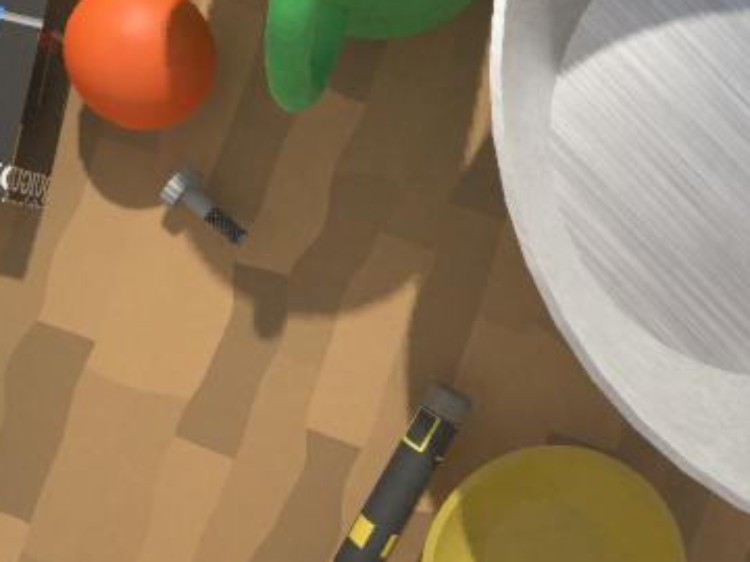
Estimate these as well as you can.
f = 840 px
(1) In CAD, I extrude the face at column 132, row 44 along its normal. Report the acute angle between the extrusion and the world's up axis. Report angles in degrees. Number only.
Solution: 11
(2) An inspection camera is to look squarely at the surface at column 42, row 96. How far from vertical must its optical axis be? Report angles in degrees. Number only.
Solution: 90
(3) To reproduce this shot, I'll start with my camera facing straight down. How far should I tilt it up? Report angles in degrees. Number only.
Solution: 1
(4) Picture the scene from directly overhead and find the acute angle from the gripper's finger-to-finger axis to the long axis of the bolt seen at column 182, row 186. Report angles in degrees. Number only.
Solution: 42
